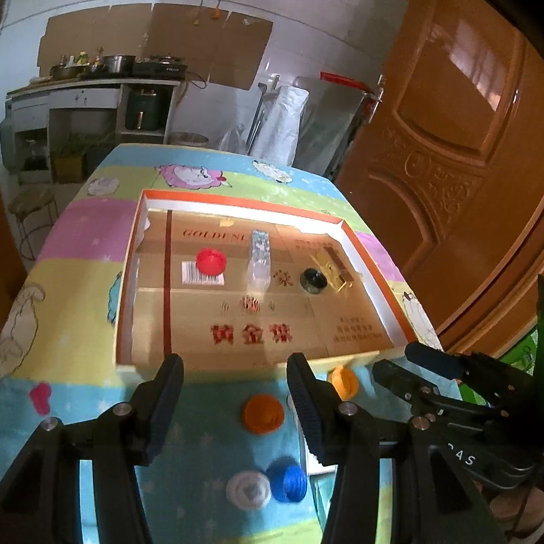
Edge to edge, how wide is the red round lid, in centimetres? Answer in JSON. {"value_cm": 3.0}
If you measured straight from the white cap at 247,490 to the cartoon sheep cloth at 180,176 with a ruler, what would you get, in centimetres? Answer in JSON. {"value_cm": 43.1}
